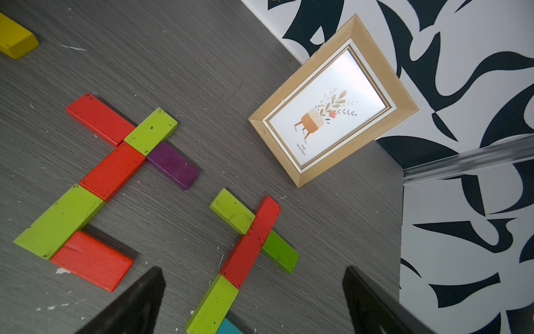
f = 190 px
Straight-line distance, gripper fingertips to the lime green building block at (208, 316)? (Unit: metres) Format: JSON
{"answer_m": 0.159}
